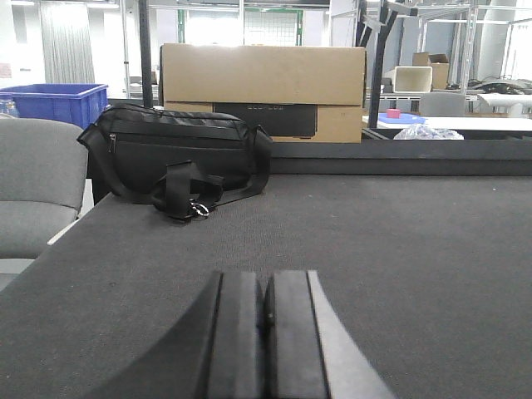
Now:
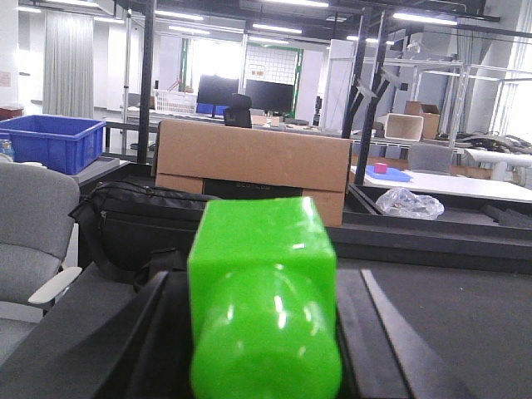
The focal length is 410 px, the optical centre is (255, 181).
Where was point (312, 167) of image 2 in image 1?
[325, 81]
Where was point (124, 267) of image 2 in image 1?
[140, 190]
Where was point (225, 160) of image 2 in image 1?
[234, 81]
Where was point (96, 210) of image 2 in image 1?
[104, 134]
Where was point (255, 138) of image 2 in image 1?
[262, 54]
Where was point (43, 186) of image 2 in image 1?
[51, 138]
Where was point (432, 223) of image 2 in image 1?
[455, 142]
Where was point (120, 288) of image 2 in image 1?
[137, 207]
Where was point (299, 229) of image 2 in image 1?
moved
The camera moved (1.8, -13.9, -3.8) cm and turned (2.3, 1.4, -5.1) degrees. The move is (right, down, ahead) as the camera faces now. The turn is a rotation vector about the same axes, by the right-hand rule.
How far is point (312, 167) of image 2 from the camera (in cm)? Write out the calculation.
Same point in image 1: (325, 81)
Lens distortion: small
With the camera's turn undone = (325, 81) rotated by (-2.3, -1.4, 5.1) degrees = (322, 105)
Disparity in y = 105 - 167 = -62 px
Pixels from centre = 105 - 181 = -76 px
Depth = (focal length * move down - pixels from centre * move ahead) / disparity = (410 * (-13.9) - (-76) * (-3.8)) / (-62) = (-5699 - 288.8) / (-62) = -5987.8 / (-62) = 96.6 cm
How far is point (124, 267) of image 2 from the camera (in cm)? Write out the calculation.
Same point in image 1: (140, 190)
Lens distortion: small
With the camera's turn undone = (140, 190) rotated by (-2.3, -1.4, 5.1) degrees = (128, 196)
Disparity in y = 196 - 267 = -71 px
Pixels from centre = 196 - 181 = 15 px
Depth = (focal length * move down - pixels from centre * move ahead) / disparity = (410 * (-13.9) - 15 * (-3.8)) / (-71) = (-5699 - (-57)) / (-71) = -5642 / (-71) = 79.5 cm
